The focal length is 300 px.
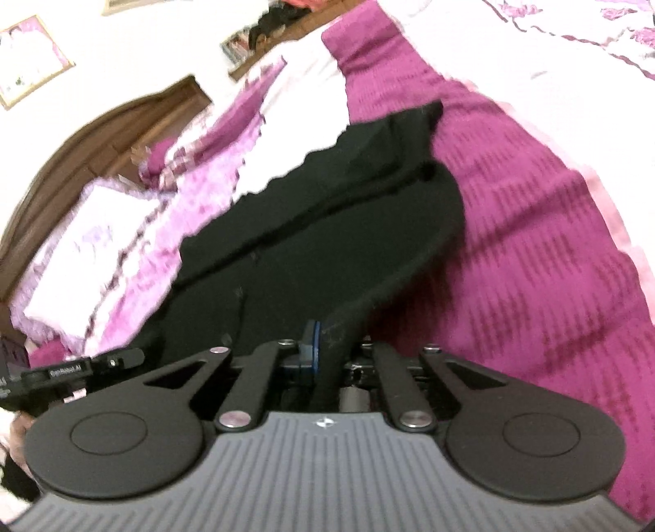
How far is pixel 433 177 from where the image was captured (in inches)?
10.20

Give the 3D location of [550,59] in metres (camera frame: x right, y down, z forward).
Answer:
(0.286, -0.250, 0.248)

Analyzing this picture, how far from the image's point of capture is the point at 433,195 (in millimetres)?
243

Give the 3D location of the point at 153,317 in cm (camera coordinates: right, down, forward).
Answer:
(-27.1, 9.7, 41.8)

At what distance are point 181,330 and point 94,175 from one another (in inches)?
54.85

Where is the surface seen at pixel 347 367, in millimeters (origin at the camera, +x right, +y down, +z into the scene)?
(7, 37, 98)

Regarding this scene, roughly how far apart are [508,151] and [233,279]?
13.06 inches

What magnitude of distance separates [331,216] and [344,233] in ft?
0.13

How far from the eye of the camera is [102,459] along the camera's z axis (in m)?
0.03

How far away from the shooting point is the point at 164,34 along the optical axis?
1.75 meters

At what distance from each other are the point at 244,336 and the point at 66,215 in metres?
1.38

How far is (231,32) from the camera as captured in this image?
7.452ft

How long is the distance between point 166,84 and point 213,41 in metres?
0.97

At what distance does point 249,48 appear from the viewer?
2.28 metres

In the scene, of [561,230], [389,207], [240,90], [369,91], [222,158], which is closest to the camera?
[561,230]

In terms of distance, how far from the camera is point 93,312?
746 mm

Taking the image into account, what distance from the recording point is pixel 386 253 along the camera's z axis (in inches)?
9.37

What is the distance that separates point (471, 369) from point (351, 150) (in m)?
0.35

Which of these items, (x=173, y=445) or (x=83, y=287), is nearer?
(x=173, y=445)

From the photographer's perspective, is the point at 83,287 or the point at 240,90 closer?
the point at 83,287

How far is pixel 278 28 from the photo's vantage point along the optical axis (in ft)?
6.86

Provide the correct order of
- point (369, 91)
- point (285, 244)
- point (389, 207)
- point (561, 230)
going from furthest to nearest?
point (369, 91) > point (285, 244) > point (389, 207) > point (561, 230)

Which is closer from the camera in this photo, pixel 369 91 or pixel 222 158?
pixel 369 91
